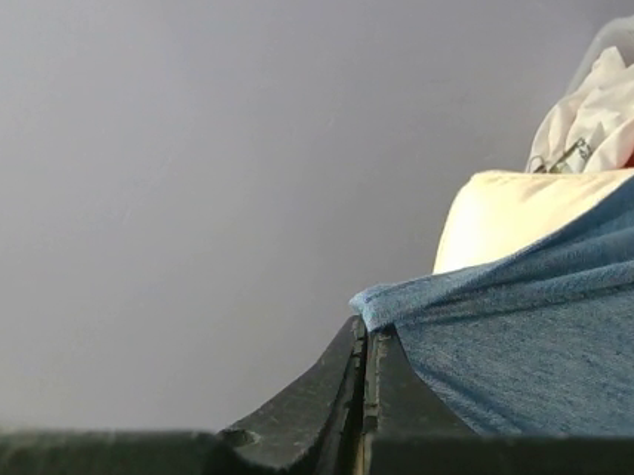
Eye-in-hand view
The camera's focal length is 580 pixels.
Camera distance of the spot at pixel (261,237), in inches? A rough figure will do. 34 inches.
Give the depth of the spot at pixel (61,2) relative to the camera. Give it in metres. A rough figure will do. 0.74 metres.
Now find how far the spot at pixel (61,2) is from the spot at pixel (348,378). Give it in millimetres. 770 millimetres.
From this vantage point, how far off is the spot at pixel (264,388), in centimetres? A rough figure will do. 93 centimetres.
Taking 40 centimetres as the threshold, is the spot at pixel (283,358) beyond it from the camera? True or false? True.
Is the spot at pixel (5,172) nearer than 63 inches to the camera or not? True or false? True.
